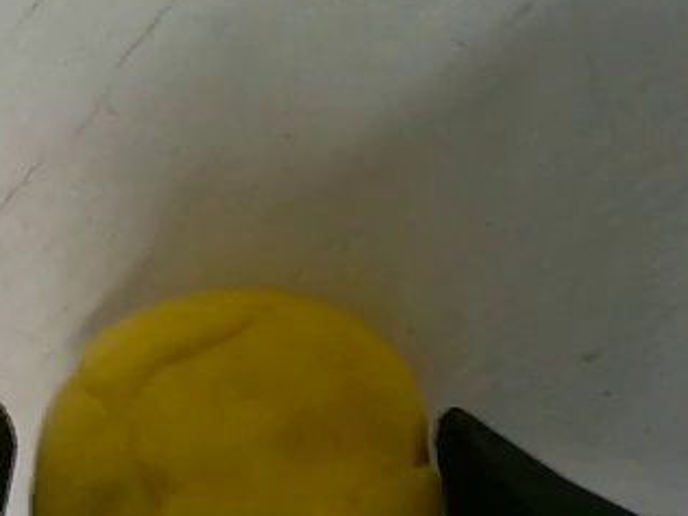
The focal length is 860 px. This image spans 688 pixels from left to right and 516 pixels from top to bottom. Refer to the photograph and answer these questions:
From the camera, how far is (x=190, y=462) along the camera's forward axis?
0.114 metres

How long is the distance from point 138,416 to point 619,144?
0.077m

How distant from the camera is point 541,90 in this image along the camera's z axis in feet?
0.396

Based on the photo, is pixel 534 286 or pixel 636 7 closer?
pixel 636 7

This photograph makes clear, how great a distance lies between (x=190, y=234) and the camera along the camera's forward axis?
140 millimetres

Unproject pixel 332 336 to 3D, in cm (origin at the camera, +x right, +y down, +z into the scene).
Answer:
(-0.2, 1.2, 13.0)

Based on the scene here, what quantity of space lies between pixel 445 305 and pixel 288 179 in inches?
1.31

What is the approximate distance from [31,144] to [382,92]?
57mm

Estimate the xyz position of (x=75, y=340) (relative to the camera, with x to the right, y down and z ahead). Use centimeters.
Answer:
(-5.1, 1.6, 15.7)

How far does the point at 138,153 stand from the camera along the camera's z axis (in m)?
0.134

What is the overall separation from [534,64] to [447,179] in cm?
2.0

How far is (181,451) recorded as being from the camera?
4.51 inches

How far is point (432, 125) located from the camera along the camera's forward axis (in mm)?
125

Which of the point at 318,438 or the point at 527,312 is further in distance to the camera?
the point at 527,312

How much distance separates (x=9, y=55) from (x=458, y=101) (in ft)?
0.220

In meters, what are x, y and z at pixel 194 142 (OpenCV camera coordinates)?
(-0.023, -0.018, 0.131)

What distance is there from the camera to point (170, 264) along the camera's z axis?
144mm

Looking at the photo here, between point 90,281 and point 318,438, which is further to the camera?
point 90,281

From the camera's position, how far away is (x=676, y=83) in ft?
0.387

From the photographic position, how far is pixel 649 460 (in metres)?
0.153
